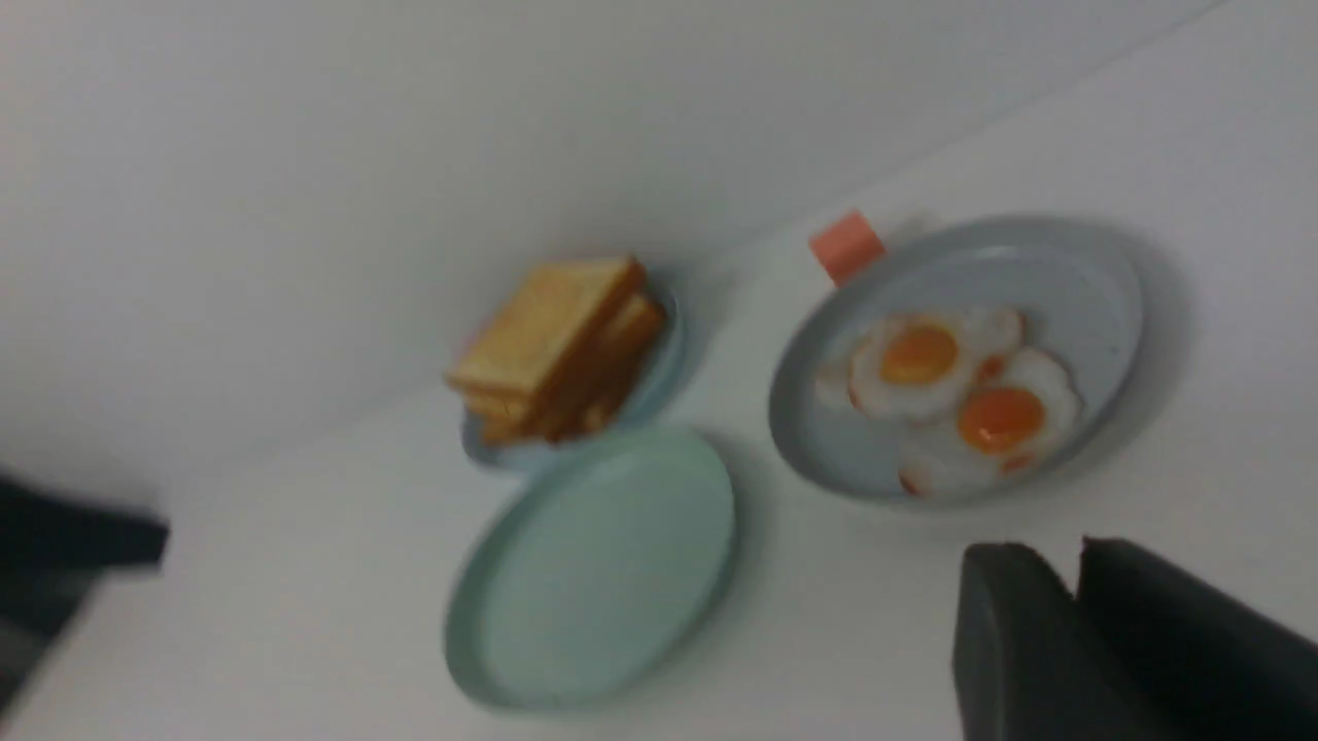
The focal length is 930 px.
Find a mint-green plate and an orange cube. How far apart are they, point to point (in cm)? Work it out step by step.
Mint-green plate: at (593, 566), depth ≈ 52.3 cm
Orange cube: at (845, 244), depth ≈ 53.4 cm
Difference in the image plane ≈ 23.2 cm
Depth difference = 53.4 - 52.3 = 1.1 cm
Straight-line distance = √(difference in the image plane² + depth difference²) = √(23.2² + 1.1²) = 23.2 cm
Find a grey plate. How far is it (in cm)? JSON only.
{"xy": [1091, 298], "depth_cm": 44.5}
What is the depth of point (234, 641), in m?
0.700
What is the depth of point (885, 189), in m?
0.610
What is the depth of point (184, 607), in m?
0.794
